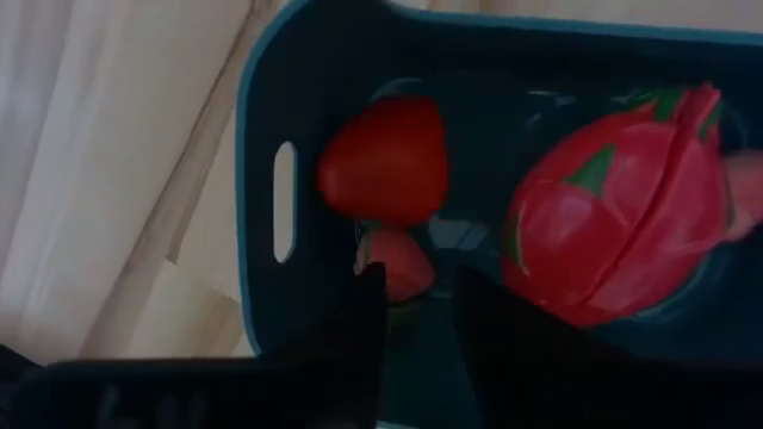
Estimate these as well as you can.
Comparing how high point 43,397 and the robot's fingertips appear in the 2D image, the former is lower.
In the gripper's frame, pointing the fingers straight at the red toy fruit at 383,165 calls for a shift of 0.4in to the left and 1.3in up.
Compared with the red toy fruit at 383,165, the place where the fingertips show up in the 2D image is lower.
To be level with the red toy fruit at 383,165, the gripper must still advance 0.4in.
